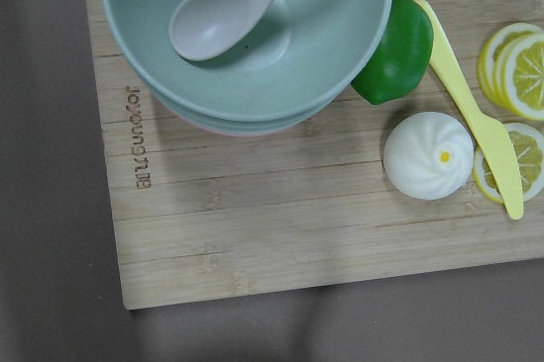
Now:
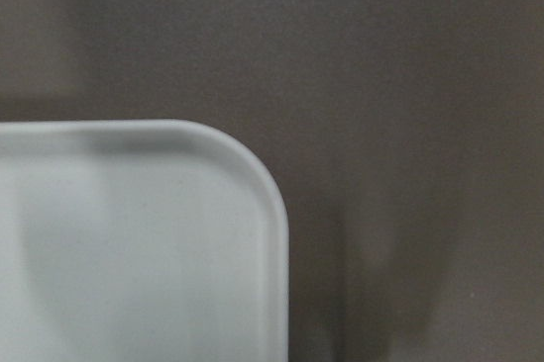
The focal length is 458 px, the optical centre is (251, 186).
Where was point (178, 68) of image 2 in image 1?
out of view
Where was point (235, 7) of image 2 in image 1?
out of view
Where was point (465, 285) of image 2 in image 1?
[37, 273]
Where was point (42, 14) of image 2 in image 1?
out of view
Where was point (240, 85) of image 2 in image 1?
out of view
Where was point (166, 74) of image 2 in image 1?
out of view
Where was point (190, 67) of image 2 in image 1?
out of view
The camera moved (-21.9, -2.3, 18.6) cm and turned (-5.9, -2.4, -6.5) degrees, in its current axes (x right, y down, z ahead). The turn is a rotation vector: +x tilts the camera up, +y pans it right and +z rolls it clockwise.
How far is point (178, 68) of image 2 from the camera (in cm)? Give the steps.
In image 1: out of view, so can't triangulate
Depth: about 14.3 cm
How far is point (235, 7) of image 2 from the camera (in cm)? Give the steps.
In image 1: out of view, so can't triangulate
Depth: about 14.1 cm
